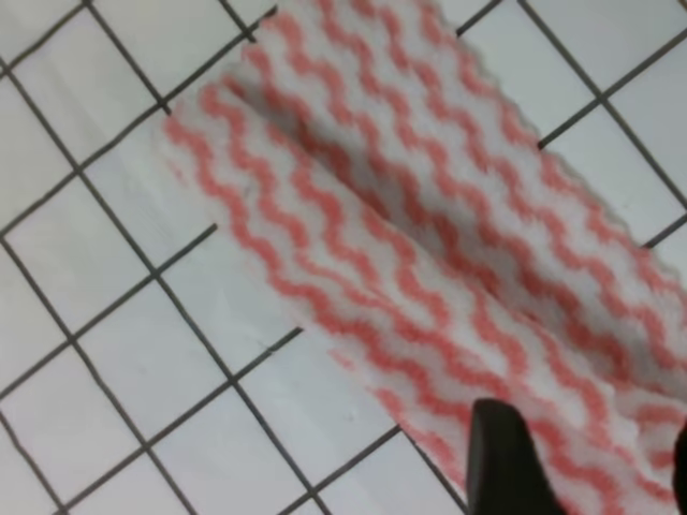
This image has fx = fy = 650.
**From where this photo was taken, how far away is the spot at pixel (461, 159)? A rough figure will do.**
226 mm

**how far away is the spot at pixel (329, 88) from the camera in this shot
A rough figure will do.**
230 mm

**Can you tell if the spot at pixel (346, 441) is more than 90 mm away from the camera?**
yes

